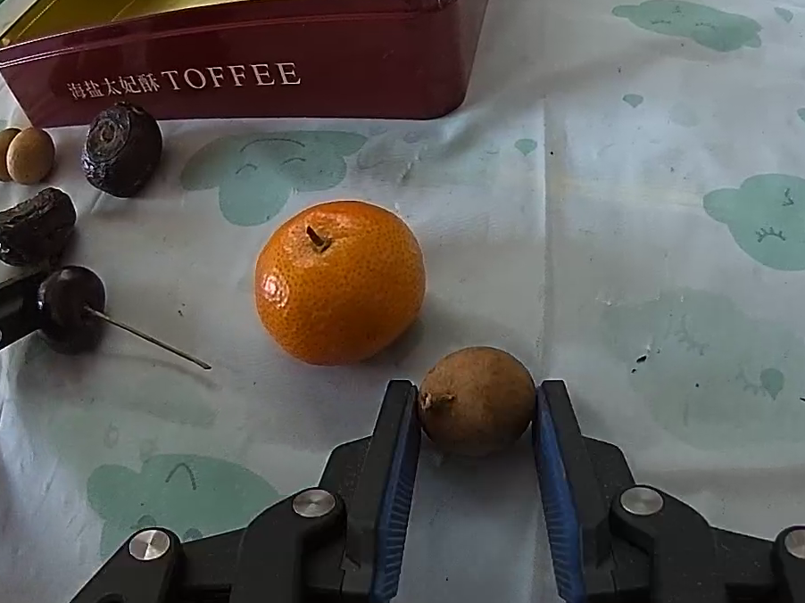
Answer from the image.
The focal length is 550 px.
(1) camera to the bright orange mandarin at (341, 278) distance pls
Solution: 118 millimeters
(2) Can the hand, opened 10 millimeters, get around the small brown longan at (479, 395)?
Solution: No
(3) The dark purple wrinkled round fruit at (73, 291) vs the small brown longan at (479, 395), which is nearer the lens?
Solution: The small brown longan
